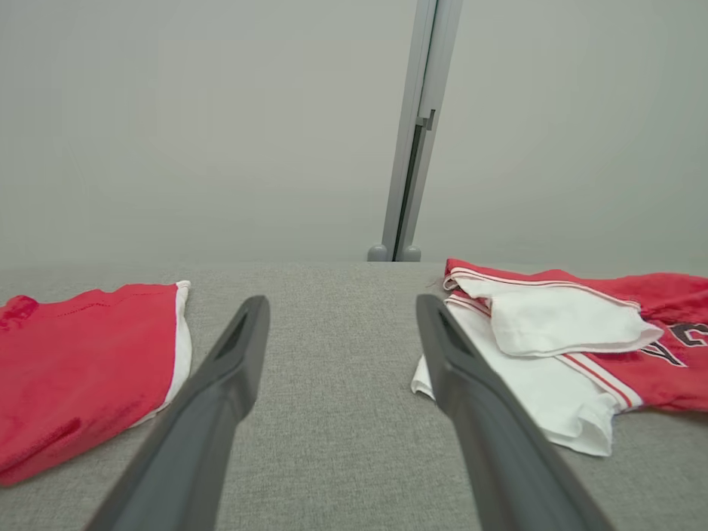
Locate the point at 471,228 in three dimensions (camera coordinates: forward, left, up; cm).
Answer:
(77.3, -24.5, 7.6)

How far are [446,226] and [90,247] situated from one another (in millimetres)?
682

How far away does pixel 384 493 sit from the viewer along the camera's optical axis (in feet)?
0.593

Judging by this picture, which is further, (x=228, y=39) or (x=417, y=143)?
(x=417, y=143)

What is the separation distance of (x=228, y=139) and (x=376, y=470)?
0.579 meters

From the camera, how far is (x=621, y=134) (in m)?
0.713

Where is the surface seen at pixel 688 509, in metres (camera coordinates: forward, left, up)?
(0.185, -0.181, -0.132)

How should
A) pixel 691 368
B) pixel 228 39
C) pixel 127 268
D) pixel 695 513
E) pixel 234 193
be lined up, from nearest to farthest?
1. pixel 695 513
2. pixel 691 368
3. pixel 127 268
4. pixel 228 39
5. pixel 234 193

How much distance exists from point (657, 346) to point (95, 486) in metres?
0.404

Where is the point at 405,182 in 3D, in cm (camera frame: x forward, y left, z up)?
(70.9, -9.8, 15.7)

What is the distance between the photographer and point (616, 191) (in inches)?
30.36

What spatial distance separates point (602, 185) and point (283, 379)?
0.801m

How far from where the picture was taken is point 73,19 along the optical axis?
51.0 cm

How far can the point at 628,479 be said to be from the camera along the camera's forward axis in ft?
0.651

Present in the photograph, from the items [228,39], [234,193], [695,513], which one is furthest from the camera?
[234,193]

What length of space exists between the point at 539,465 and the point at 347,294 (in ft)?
0.966

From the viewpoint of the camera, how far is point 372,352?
272 mm

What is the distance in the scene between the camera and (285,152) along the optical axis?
645 millimetres

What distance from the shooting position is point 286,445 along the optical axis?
0.200 m

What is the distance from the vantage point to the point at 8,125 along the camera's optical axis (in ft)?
1.823

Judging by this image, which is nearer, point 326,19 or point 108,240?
point 326,19

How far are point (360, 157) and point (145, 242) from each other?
1.395ft
